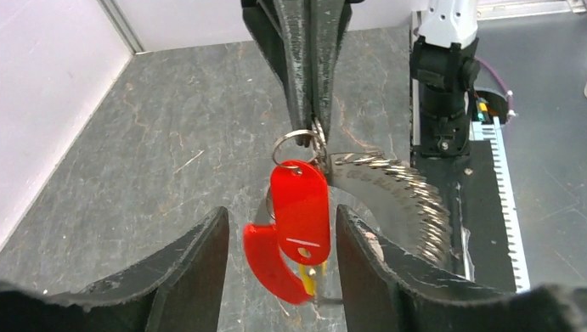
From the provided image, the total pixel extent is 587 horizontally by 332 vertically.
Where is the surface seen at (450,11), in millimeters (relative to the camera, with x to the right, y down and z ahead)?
(193, -191, 454)

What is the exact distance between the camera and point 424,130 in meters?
0.586

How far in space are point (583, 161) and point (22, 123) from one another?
96.1cm

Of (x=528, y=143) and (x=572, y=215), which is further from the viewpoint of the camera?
(x=528, y=143)

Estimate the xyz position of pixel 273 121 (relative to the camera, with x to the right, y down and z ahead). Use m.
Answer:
(-0.037, -0.083, 0.691)

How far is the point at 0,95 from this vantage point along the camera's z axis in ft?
2.206

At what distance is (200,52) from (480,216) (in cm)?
72.4

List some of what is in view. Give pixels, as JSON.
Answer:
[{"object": "keyring", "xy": [301, 213]}]

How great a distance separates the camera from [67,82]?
0.809m

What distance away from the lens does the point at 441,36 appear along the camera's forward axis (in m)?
0.477

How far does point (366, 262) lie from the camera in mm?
90

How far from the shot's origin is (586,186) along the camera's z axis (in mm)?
483

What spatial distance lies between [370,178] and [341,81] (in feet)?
1.933

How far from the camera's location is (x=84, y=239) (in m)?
0.616

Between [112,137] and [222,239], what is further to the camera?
[112,137]

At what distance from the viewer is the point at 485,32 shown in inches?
28.05

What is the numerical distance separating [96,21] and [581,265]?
1047mm

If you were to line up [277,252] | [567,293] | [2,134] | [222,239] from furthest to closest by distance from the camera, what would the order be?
[2,134] > [277,252] > [222,239] > [567,293]
